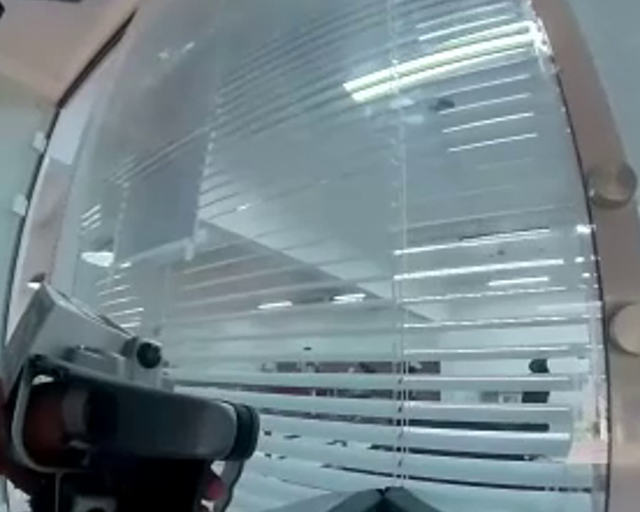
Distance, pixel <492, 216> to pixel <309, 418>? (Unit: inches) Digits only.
9.5
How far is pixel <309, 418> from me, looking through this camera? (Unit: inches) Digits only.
12.0
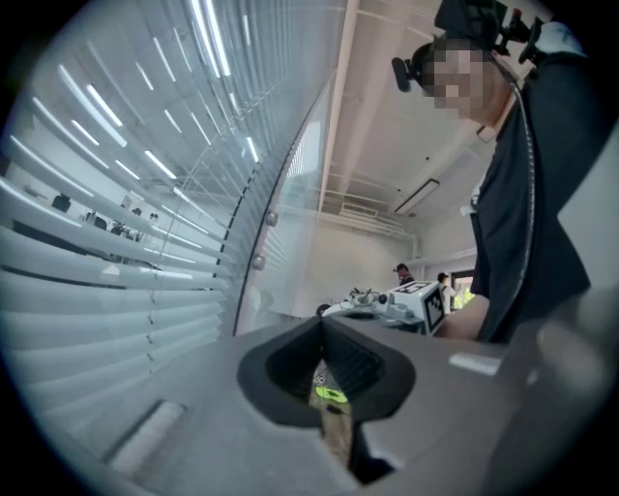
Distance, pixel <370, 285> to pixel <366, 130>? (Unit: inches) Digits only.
139.6
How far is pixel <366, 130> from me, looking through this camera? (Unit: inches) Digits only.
79.6
